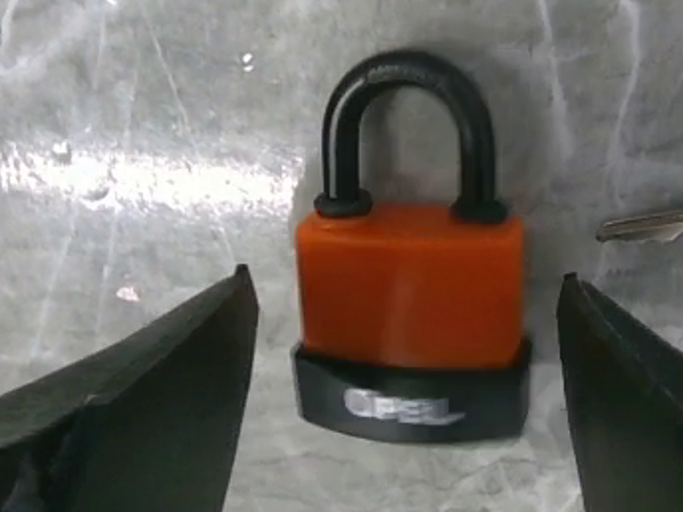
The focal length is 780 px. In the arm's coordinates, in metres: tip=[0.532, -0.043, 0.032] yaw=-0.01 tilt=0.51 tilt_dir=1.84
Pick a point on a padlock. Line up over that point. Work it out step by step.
Padlock: pixel (413, 350)
Going straight down, the gripper lands at: (403, 292)
Offset right in the picture ≈ 0.003 m
Offset up in the picture ≈ -0.009 m
Picture right, in the arm's axes = (cos(yaw), sin(yaw)) = (cos(-0.01), sin(-0.01)) = (1.000, -0.010)
Picture up, in the arm's axes = (-sin(yaw), cos(yaw)) = (0.010, 1.000)
Move = offset right × picture right + offset up × picture up = 0.003 × (1.000, -0.010) + (-0.009) × (0.010, 1.000) = (0.003, -0.009) m
Goal = tip + move = (0.532, -0.043) + (0.003, -0.009) = (0.535, -0.052) m
Length of the move = √(0.003² + (-0.009)²) = 0.009 m
Already lined up (within 0.02 m)? 0.009 < 0.02, so yes
